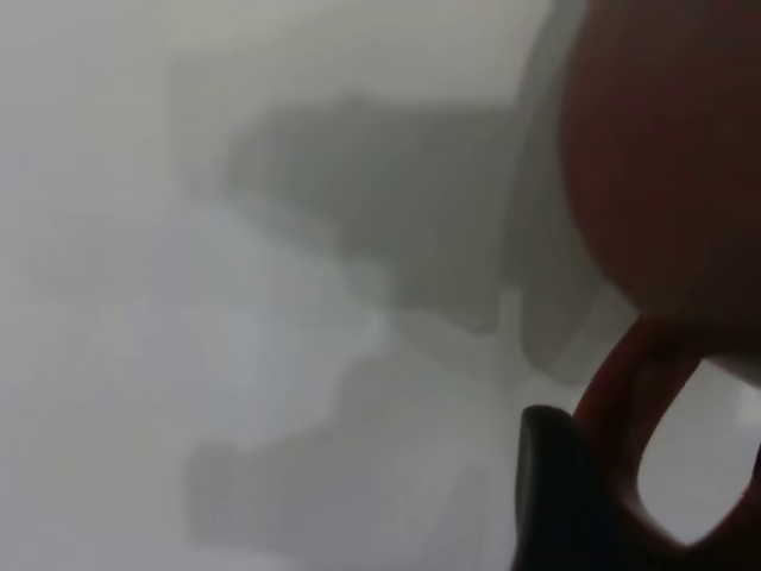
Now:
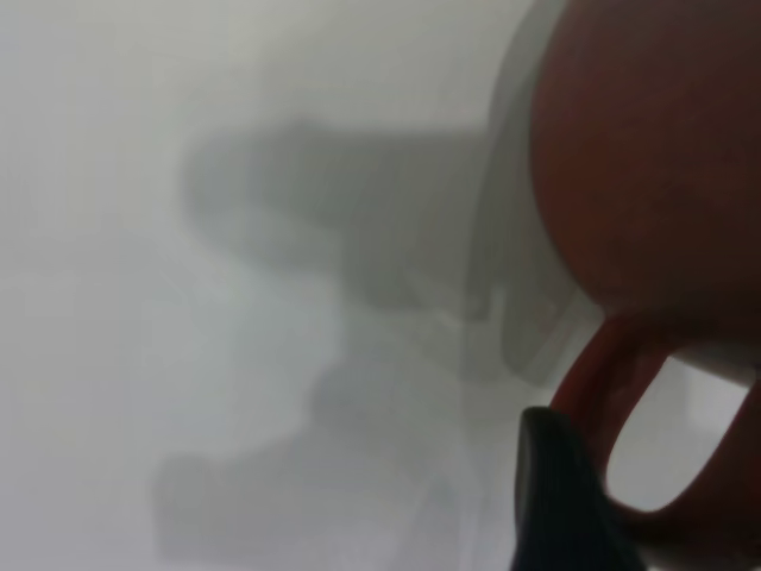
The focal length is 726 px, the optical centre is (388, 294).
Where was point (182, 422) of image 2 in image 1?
out of view
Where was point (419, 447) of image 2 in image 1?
out of view
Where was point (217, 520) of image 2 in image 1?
out of view
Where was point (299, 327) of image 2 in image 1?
out of view
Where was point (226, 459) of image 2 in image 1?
out of view
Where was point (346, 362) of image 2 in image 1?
out of view
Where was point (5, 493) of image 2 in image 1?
out of view
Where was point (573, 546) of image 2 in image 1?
on the gripper
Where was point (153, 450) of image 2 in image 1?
out of view
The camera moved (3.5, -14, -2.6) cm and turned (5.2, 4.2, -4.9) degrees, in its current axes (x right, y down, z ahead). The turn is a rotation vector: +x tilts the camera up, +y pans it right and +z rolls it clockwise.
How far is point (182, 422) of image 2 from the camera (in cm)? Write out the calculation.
Match in image 1: out of view, so can't triangulate
Estimated depth ≈ 18.3 cm
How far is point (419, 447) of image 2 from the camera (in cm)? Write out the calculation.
Match in image 1: out of view, so can't triangulate
Estimated depth ≈ 18.7 cm
